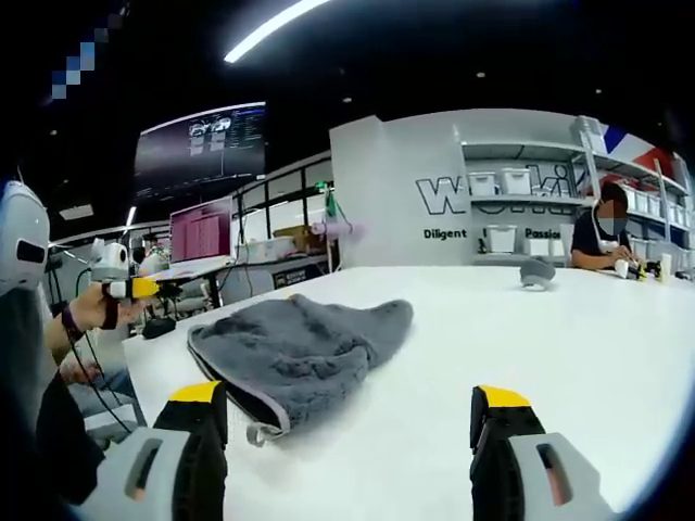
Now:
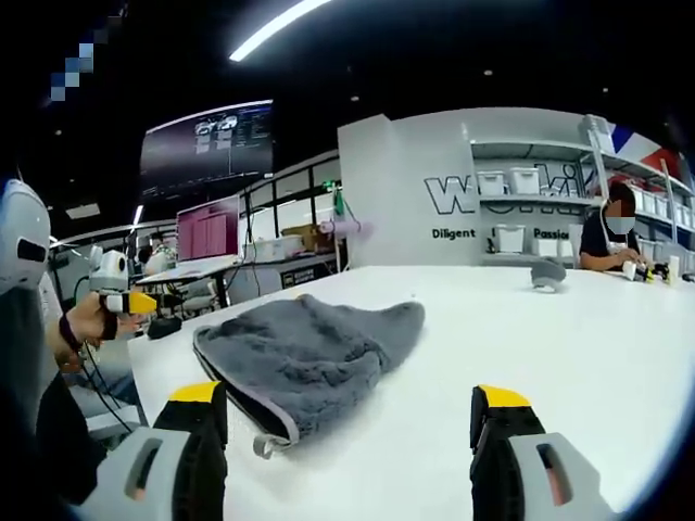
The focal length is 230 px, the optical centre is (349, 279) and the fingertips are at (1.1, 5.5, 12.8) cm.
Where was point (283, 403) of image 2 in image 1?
[274, 395]
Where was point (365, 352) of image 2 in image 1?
[353, 347]
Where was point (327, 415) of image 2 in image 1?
[316, 405]
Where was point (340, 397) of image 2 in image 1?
[329, 389]
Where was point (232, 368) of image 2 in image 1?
[227, 365]
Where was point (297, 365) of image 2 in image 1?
[288, 360]
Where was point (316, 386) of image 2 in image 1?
[306, 379]
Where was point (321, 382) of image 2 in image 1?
[311, 375]
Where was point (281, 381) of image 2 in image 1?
[274, 376]
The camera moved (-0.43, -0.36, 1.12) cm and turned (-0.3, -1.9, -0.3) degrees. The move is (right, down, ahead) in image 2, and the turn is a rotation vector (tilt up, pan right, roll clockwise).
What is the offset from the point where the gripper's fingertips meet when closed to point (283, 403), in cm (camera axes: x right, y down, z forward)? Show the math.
Same point in image 1: (274, 395)
Lens distortion: too large to triangulate
Depth by eye ~ 15.8 cm
Right of the camera ~ -5.3 cm
Down from the camera ~ 9.9 cm
From the fingertips = (right, down, depth) - fingertips = (-5.3, 9.9, 15.8) - (1.1, 5.5, 12.8) = (-6.4, 4.4, 3.0) cm
Would closing now pinch that exact spot? no
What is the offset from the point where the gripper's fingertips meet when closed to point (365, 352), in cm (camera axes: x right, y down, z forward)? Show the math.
Same point in image 1: (353, 347)
Lens distortion: small
With the camera's turn undone = (353, 347) rotated by (0.3, 1.9, 0.3) degrees = (360, 346)
Disparity in y = 346 - 352 = -6 px, too small to triangulate
Depth by eye ~ 24.8 cm
Right of the camera ~ 1.8 cm
Down from the camera ~ 8.2 cm
From the fingertips = (right, down, depth) - fingertips = (1.8, 8.2, 24.8) - (1.1, 5.5, 12.8) = (0.7, 2.7, 12.0) cm
Would closing now pinch that exact spot? no
